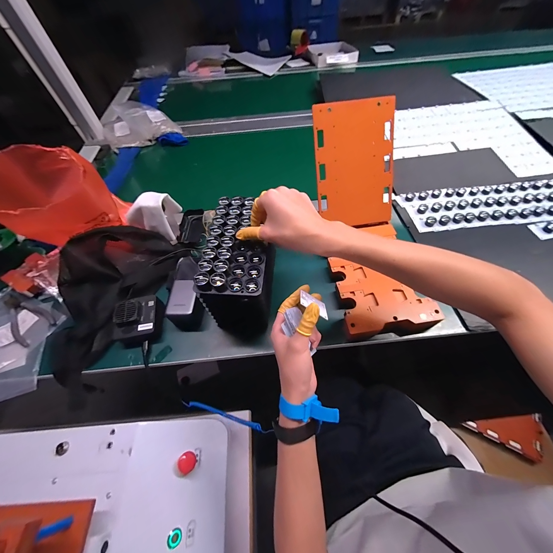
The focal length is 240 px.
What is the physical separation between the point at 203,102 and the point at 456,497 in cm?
155.2

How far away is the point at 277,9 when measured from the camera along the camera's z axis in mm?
1674

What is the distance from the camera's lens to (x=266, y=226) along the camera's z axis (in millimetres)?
334

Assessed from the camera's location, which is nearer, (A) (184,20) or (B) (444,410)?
(B) (444,410)

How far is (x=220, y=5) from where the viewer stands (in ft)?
5.39

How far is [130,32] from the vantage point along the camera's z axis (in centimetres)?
144.9

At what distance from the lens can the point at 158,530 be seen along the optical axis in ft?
1.13

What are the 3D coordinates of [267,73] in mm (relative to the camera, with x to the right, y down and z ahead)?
(-41, -922, 1077)

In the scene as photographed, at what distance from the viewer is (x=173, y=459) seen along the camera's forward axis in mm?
397

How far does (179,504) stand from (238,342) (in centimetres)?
26.1

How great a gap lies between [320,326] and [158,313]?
31.5 centimetres

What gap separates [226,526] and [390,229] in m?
0.64

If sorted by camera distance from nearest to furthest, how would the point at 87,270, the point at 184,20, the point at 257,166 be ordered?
1. the point at 87,270
2. the point at 257,166
3. the point at 184,20

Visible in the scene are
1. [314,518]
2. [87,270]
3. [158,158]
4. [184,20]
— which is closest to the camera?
[314,518]

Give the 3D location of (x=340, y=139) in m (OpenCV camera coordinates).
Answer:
(0.124, -0.267, 0.461)

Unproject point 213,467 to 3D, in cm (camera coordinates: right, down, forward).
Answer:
(-11.3, 34.2, 42.5)

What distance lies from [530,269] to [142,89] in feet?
4.90

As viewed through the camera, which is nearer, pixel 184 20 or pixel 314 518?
pixel 314 518

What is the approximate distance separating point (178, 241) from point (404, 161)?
26.10 inches

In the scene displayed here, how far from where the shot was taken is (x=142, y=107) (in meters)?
0.81

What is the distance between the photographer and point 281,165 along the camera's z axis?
1042 millimetres

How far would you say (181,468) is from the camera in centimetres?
38.0

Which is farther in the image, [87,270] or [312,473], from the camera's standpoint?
[87,270]
